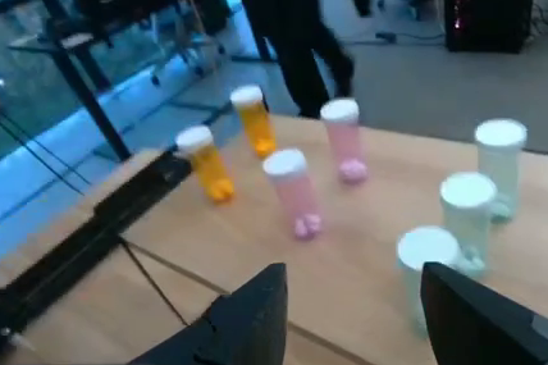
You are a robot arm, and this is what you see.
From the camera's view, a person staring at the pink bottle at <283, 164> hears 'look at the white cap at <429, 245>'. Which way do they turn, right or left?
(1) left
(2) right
2
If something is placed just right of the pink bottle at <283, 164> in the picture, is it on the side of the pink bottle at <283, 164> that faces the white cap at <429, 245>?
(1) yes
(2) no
1
